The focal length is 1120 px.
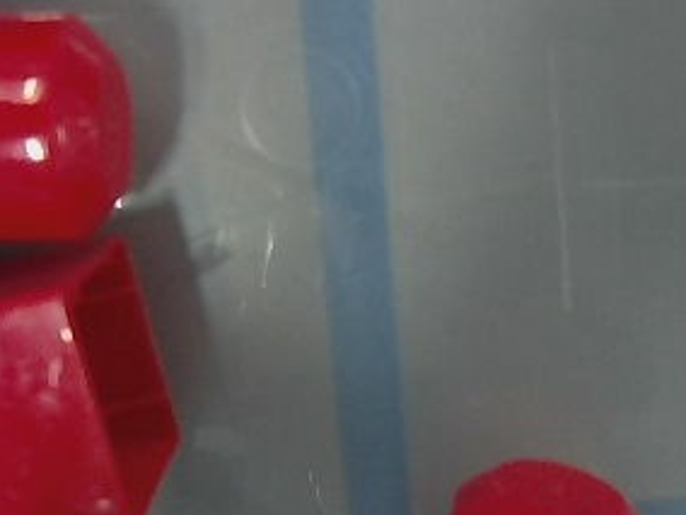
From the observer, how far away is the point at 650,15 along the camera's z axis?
0.154 m

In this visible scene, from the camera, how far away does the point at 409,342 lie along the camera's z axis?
16.4 cm

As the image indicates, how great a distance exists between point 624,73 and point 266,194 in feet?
0.173

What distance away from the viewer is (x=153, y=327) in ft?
0.533

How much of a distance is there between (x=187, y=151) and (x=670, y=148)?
0.068 metres

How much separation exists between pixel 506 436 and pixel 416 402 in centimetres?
1.5

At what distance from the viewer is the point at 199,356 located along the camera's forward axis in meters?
0.164

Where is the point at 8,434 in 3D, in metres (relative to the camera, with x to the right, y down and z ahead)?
(-0.037, 0.020, 0.125)

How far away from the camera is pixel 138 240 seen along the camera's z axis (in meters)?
0.160

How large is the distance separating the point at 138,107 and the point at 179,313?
0.030 m

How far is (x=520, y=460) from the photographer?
0.503ft

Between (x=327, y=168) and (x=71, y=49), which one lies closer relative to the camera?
(x=71, y=49)

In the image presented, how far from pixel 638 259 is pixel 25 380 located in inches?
3.44

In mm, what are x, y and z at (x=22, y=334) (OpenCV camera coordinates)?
(-35, 8, 123)

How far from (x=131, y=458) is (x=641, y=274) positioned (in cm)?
7.7

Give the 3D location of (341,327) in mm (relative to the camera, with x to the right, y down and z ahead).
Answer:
(0, 10, 163)

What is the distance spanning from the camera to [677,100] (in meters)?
0.157

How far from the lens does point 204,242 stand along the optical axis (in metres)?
0.160

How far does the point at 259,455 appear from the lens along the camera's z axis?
16.7cm
